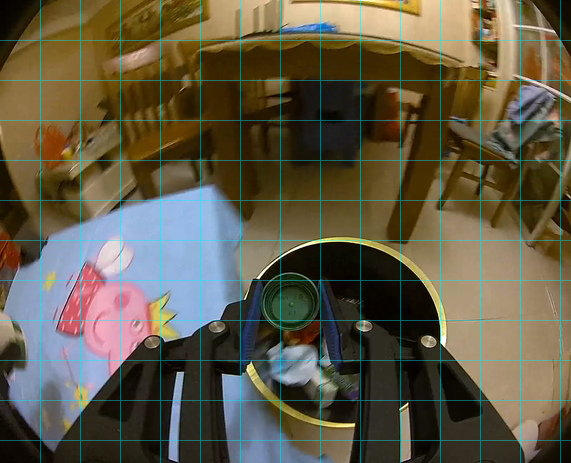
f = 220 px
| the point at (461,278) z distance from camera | 692 millimetres |
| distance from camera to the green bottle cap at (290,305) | 111 millimetres |
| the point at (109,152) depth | 1022 millimetres |
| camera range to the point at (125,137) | 781 millimetres |
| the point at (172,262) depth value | 244 millimetres |
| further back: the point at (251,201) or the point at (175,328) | the point at (251,201) |
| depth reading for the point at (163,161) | 685 millimetres |
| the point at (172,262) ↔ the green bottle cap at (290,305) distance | 196 millimetres |
